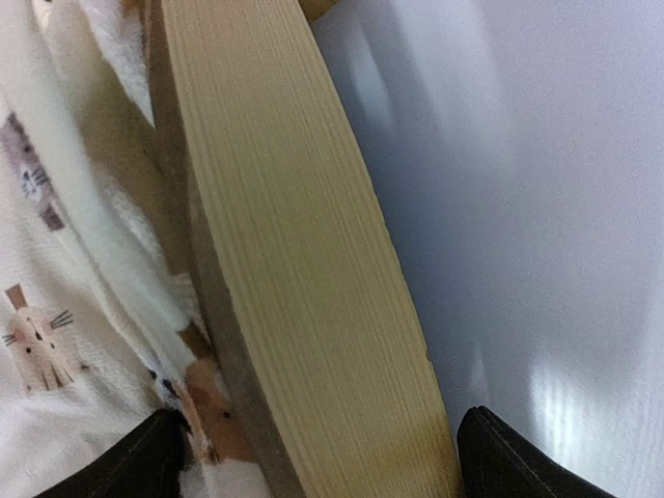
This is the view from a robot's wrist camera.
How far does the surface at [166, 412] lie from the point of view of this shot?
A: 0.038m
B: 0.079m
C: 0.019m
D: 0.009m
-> B
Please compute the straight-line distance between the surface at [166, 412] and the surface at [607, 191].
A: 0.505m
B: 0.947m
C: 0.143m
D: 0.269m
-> C
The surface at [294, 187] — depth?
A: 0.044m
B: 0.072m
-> B
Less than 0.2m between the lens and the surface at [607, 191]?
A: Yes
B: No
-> A
